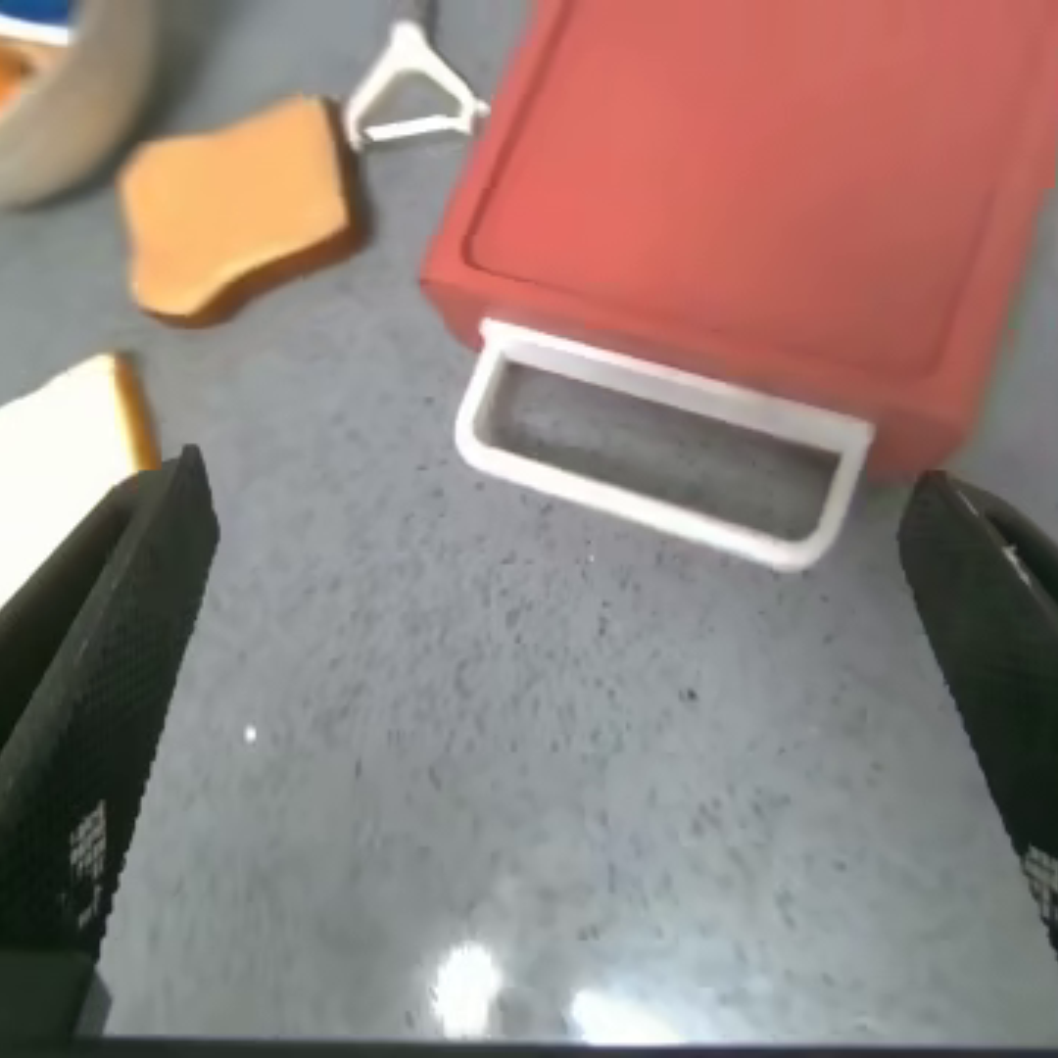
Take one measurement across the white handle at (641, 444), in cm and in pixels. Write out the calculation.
Physical span ≈ 14.9 cm
Endpoints: (466, 395), (851, 503)
Span in pixels = √((851 - 466)² + (503 - 395)²) = 400 px
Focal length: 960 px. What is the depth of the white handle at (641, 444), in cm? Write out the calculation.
Distance = focal length · physical span / span in pixels = 960 · 14.9 / 400 = 35.8 cm
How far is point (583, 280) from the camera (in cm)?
34.1
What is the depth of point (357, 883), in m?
0.39
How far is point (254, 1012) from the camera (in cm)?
39.2
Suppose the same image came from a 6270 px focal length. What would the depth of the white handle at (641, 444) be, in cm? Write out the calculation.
Distance = focal length · physical span / span in pixels = 6270 · 14.9 / 400 = 233.6 cm
